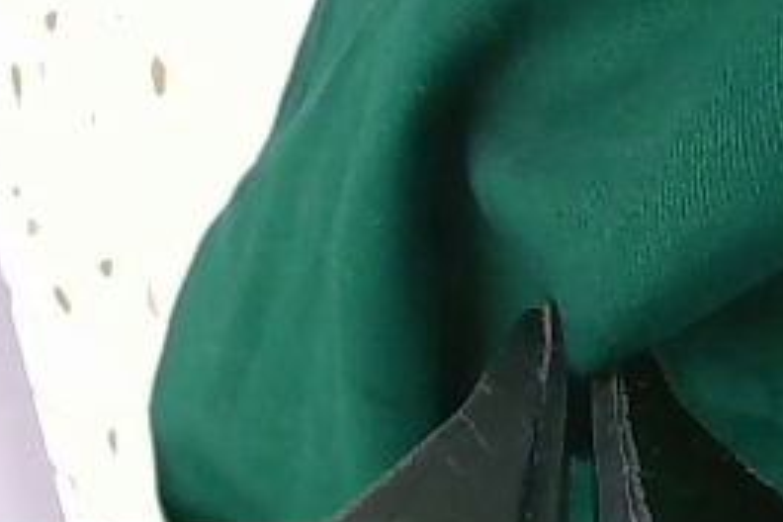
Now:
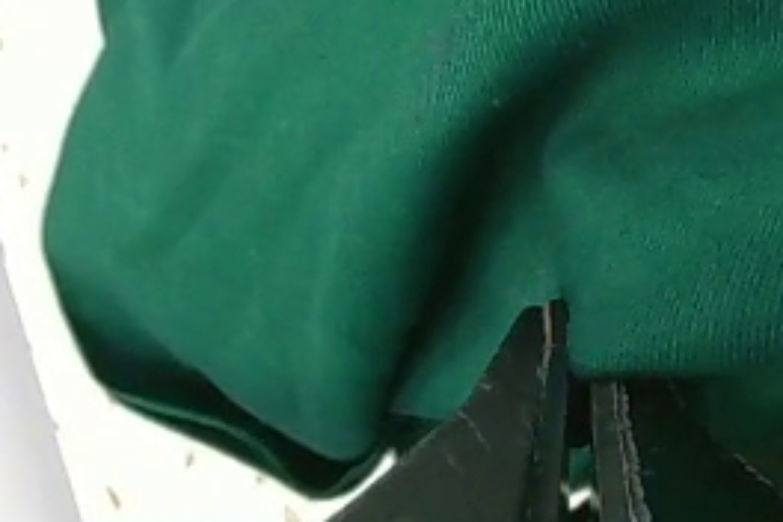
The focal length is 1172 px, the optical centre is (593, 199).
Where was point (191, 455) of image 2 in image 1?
hidden
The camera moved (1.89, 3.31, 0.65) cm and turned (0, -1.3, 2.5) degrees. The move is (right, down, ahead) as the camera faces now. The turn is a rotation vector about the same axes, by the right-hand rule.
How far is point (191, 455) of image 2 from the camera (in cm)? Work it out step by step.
Same point in image 1: hidden, so can't triangulate
Estimated depth: about 48.9 cm
